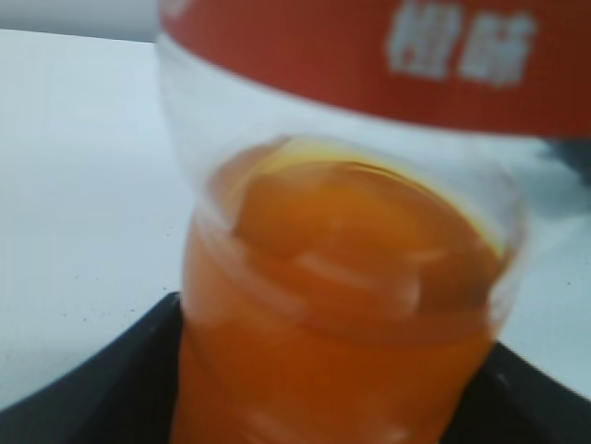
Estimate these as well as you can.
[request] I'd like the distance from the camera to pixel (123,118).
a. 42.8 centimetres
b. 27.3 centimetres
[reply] b. 27.3 centimetres
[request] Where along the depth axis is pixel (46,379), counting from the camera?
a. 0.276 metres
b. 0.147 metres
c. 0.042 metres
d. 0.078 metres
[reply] b. 0.147 metres
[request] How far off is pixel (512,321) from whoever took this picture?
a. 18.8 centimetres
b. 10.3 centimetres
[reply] a. 18.8 centimetres
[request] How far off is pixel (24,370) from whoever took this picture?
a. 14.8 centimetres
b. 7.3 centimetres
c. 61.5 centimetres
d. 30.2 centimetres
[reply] a. 14.8 centimetres
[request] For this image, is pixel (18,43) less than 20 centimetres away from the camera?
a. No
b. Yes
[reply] a. No
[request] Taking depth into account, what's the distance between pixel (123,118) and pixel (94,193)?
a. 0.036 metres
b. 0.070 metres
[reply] b. 0.070 metres
